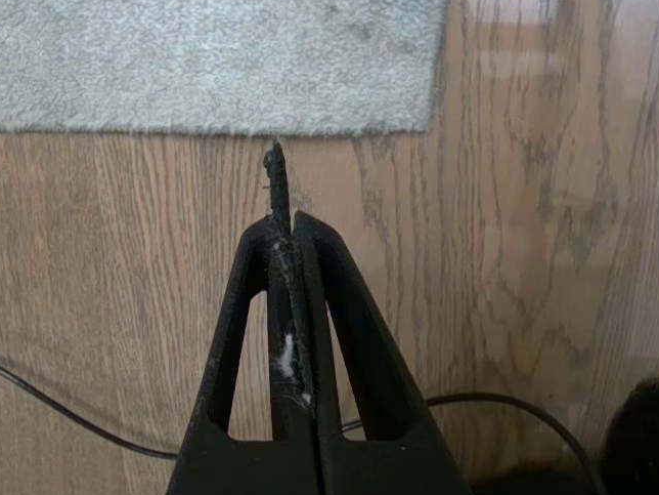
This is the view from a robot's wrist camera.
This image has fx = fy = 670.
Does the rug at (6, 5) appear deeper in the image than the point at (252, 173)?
no
